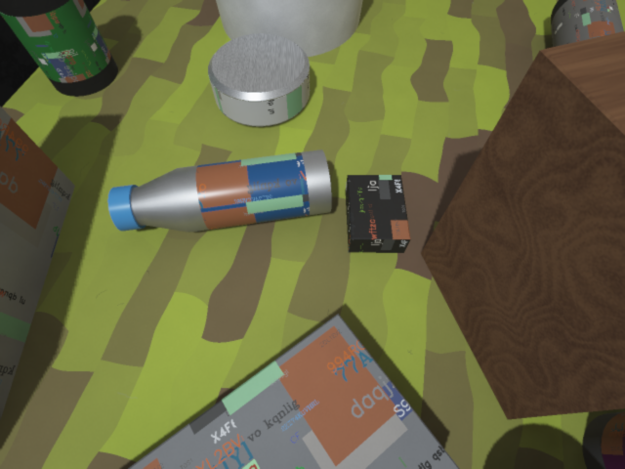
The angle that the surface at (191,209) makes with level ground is 54 deg.
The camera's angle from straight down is 29 deg.
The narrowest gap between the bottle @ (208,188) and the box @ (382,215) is 1.2 centimeters.
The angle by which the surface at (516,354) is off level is 90 deg.
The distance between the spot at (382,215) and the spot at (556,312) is 12.0 centimeters.
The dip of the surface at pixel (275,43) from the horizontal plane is 0 deg.
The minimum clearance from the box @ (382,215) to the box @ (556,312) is 1.1 centimeters.
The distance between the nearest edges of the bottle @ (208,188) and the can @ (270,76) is 5.7 centimeters.
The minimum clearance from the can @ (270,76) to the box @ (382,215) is 8.5 centimeters.
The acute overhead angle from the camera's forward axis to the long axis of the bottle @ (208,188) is 80 deg.
